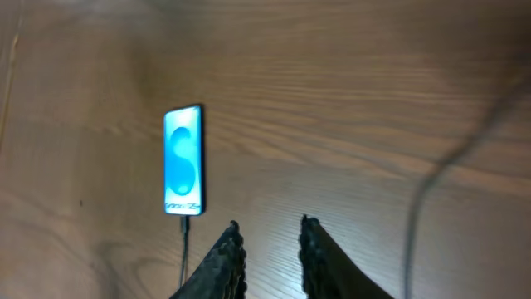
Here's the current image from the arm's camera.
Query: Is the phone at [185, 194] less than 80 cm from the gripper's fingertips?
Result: yes
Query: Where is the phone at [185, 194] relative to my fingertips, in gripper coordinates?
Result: 11.4 cm to the left; 15.2 cm down; 25.4 cm forward
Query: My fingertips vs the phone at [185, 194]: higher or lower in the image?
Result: lower
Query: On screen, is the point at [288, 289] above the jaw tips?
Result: no
